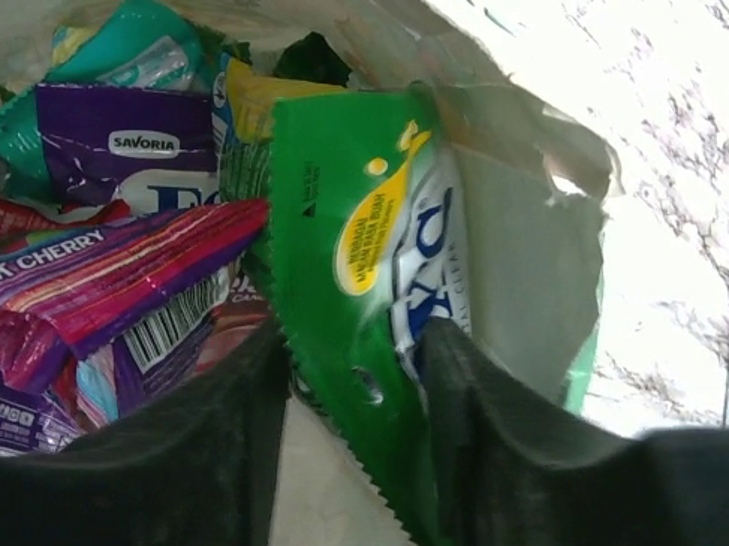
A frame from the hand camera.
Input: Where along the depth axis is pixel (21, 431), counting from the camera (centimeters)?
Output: ~17.5 centimeters
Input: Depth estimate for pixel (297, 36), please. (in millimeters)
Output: ~205 millimeters
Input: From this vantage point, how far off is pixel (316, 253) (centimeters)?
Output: ~10.3 centimeters
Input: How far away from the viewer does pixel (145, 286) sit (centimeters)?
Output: ~14.9 centimeters
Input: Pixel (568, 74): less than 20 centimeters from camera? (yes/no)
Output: No
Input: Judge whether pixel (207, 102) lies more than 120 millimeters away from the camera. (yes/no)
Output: Yes
